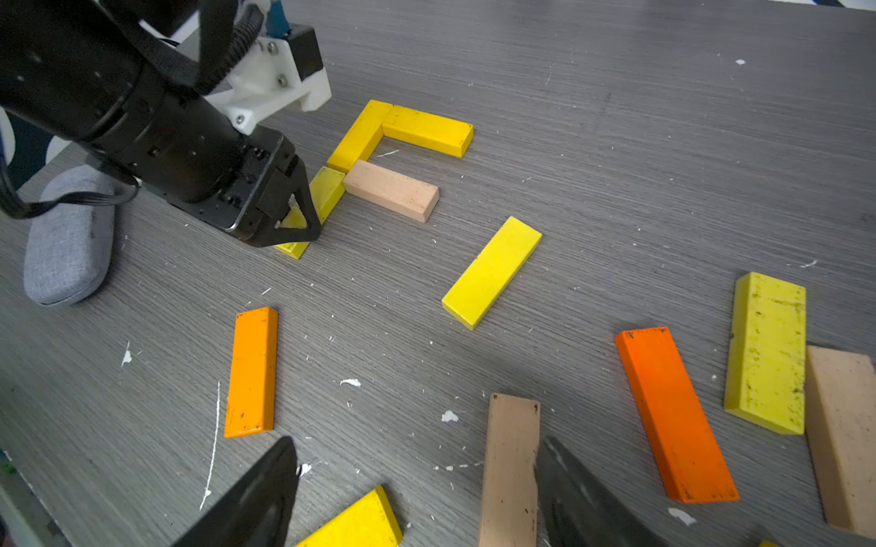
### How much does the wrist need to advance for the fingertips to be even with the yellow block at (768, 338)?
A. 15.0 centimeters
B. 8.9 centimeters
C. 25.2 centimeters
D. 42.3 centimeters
B. 8.9 centimeters

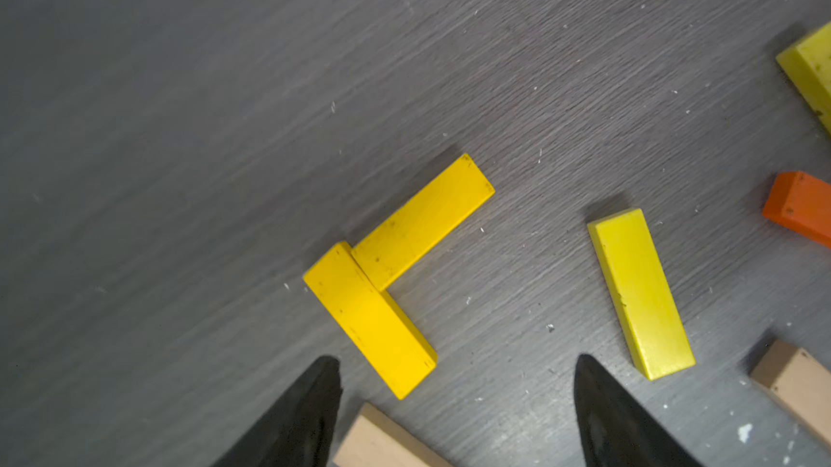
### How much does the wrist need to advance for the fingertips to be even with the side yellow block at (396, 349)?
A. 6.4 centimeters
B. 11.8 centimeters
A. 6.4 centimeters

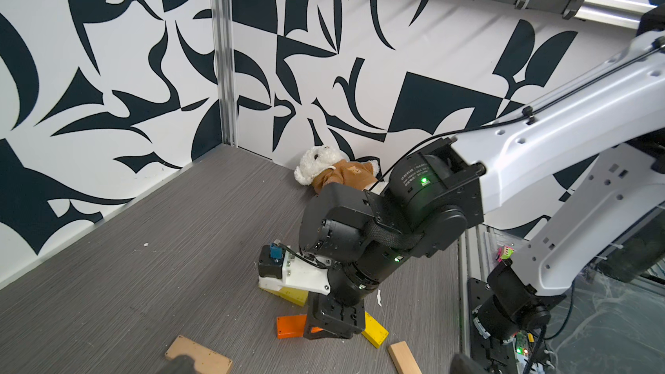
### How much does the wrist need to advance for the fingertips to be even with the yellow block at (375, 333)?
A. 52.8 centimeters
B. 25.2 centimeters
B. 25.2 centimeters

